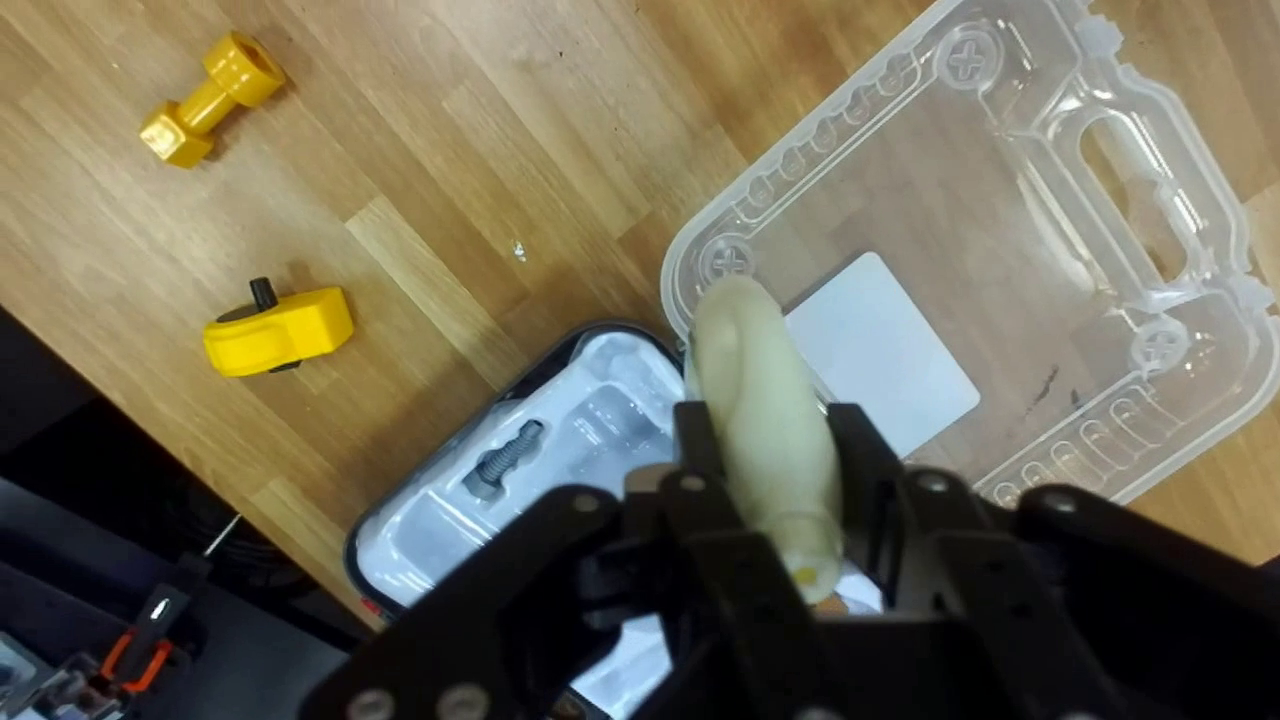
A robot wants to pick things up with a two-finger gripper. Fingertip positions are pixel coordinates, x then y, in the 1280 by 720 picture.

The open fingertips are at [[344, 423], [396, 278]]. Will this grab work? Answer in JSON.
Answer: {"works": false, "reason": "slips"}

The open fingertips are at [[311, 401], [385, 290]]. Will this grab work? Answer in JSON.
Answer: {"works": false, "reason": "slips"}

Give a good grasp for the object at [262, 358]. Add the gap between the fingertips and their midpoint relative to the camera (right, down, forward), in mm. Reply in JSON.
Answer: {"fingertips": [[289, 382], [290, 260]], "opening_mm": 66, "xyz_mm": [-180, -21, 376]}

